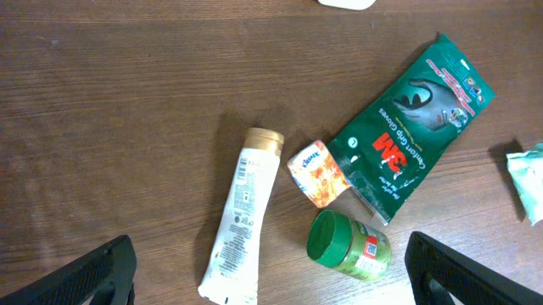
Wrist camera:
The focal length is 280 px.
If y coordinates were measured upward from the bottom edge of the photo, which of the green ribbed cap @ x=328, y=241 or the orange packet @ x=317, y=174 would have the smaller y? the green ribbed cap
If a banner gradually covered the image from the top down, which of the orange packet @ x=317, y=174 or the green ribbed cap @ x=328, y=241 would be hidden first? the orange packet
